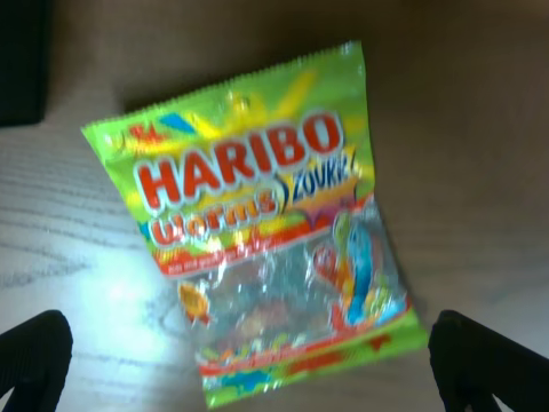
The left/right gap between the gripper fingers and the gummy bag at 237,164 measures 0.6 cm to the left.
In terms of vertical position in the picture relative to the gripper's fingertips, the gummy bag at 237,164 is further up.
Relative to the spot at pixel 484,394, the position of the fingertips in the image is higher.
